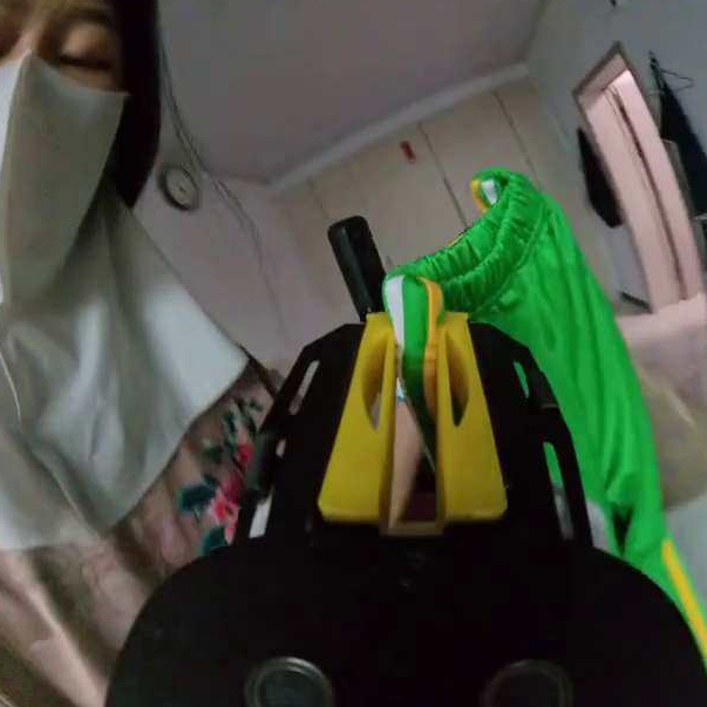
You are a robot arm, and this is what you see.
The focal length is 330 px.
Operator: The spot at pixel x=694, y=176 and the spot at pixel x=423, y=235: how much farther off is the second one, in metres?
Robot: 2.17 m
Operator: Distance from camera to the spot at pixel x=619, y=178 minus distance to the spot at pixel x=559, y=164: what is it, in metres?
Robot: -0.62 m
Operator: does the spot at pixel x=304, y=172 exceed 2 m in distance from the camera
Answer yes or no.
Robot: yes
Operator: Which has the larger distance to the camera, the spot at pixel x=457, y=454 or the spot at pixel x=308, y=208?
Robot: the spot at pixel x=308, y=208
